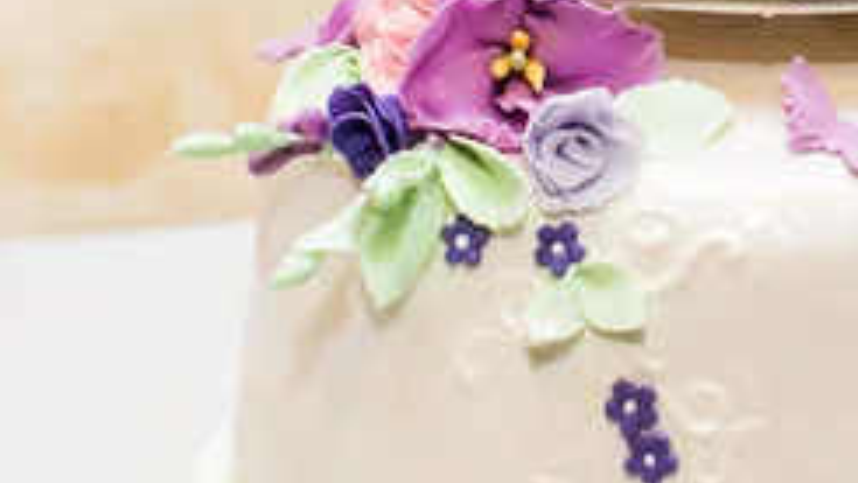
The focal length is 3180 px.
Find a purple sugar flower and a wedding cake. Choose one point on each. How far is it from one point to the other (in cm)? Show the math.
Purple sugar flower: at (513, 47), depth ~ 99.9 cm
Wedding cake: at (758, 85), depth ~ 100.7 cm
Difference in the image plane ~ 7.8 cm
Depth difference = 100.7 - 99.9 = 0.8 cm
Distance = sqrt(difference in the image plane**2 + depth difference**2) = sqrt(7.8**2 + 0.8**2) = 7.8 cm
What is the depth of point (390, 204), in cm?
98.3
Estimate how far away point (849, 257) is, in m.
0.964
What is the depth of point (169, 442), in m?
1.299
